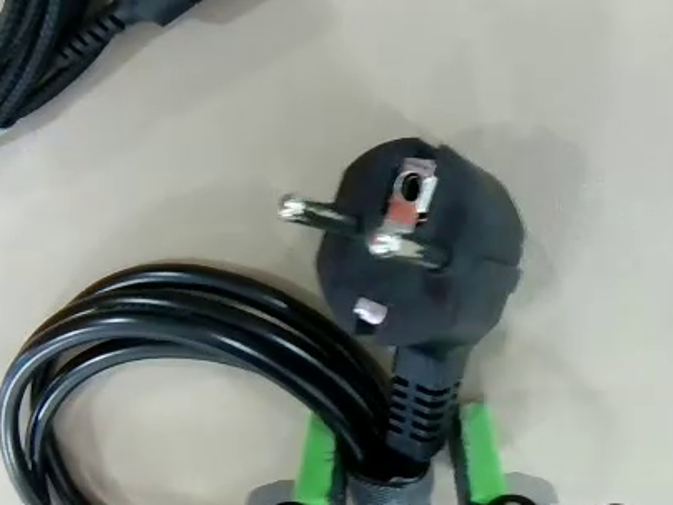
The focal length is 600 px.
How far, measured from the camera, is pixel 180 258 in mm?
143

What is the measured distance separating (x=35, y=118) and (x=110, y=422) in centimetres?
8.5

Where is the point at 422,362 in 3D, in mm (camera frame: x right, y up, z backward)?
(17, -22, -118)

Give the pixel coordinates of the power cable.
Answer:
[120, 361]

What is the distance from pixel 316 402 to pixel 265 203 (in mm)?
46

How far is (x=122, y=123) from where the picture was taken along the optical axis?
0.13 meters

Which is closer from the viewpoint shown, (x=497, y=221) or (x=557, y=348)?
(x=497, y=221)

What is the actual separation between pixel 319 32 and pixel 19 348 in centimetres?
11.9

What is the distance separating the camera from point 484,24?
12.0 cm

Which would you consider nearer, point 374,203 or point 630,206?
point 374,203

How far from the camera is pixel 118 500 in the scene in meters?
0.17

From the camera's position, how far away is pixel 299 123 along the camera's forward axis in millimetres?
131

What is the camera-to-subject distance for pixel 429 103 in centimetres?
12.6

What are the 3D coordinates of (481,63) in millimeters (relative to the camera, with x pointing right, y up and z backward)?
(30, 41, -123)

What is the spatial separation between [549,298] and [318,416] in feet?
0.20

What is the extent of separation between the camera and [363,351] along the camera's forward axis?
0.457 feet

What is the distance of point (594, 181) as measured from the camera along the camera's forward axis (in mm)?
128
